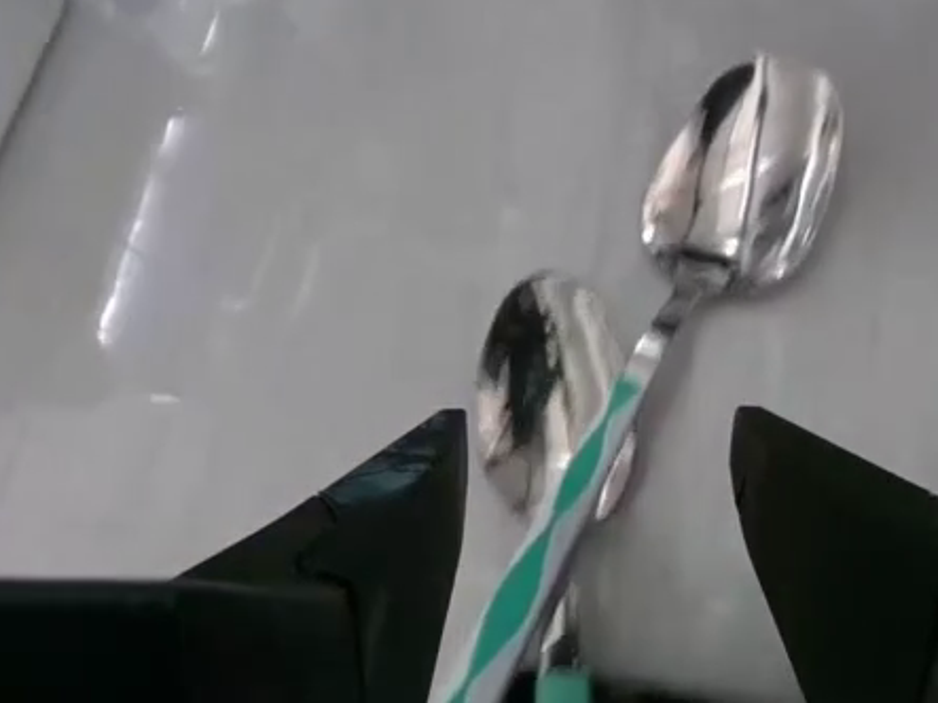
Suppose a coordinate system puts the striped handle at [526, 593] at a lower x than the large spoon at [737, 197]. Toward which image side, left or right, does x increase?
right
Facing the camera, which way do I nudge the large spoon at [737, 197] so it gets nearer the striped handle at [526, 593], my right or left?
right
A curtain is lowered over the photo from its top edge. Which of the striped handle at [526, 593] or the large spoon at [737, 197] gets covered first?
the large spoon
